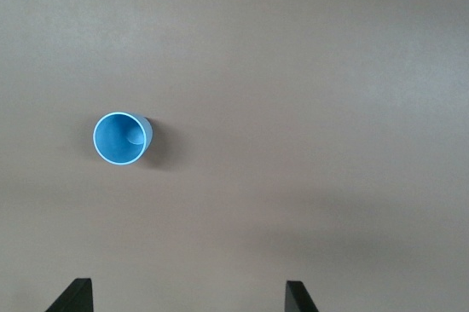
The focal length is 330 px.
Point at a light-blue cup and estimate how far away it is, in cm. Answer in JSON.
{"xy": [123, 134], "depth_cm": 58.5}
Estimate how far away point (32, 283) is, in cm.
66.3
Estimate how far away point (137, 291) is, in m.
0.66
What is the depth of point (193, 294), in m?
0.66
